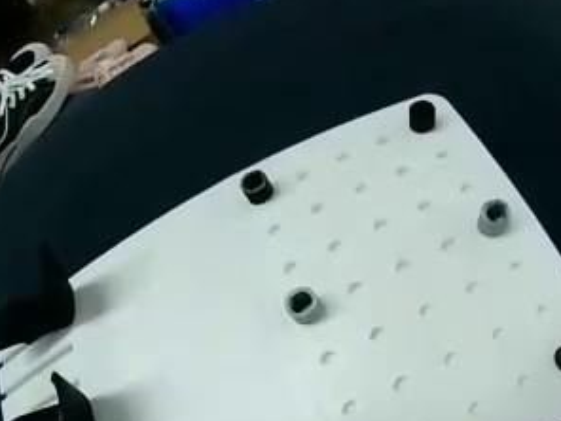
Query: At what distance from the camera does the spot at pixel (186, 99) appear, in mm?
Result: Approximately 257 millimetres.
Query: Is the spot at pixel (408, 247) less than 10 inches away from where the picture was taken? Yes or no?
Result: Yes.
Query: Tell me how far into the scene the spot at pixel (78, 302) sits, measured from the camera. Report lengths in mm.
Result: Approximately 192 millimetres.
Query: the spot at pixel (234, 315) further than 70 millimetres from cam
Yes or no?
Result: Yes.
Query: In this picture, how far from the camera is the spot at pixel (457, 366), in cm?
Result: Approximately 12.0 centimetres.
